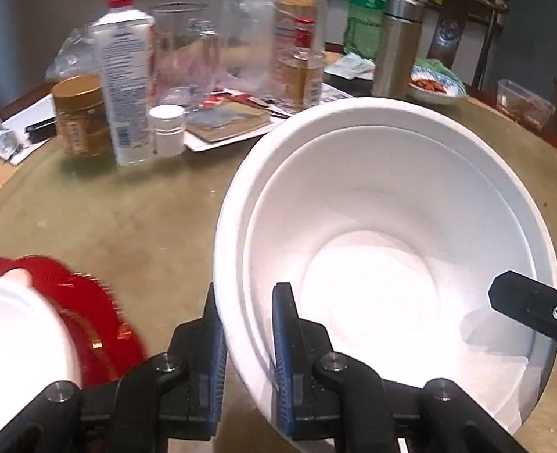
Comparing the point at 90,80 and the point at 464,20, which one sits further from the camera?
the point at 464,20

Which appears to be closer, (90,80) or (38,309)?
(38,309)

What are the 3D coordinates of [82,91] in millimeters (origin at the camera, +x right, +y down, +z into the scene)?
(-203, -139, 313)

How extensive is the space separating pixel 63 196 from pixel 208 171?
17.1cm

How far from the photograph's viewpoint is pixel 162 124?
351mm

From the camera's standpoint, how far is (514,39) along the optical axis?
1.280m

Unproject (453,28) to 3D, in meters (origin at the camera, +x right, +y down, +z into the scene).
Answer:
(0.735, -0.782, 1.166)

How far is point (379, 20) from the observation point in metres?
0.740

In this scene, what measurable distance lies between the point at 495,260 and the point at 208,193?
0.294 m

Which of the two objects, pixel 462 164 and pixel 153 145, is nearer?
pixel 462 164

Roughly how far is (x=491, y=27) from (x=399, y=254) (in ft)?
4.630

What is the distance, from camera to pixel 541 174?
0.506m

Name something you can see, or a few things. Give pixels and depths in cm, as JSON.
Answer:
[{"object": "steel flask", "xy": [396, 44], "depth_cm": 47.1}, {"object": "white bowls", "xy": [380, 249], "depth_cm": 17.1}, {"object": "tabletop", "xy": [137, 225], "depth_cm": 33.1}, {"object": "gold-lidded jar", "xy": [81, 114], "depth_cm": 32.1}]

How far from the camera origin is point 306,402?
70 mm

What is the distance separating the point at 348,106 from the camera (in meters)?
0.147

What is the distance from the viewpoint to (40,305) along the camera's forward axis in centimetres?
15.8

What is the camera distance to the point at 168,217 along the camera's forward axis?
1.132ft

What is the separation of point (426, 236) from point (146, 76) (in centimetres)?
28.8
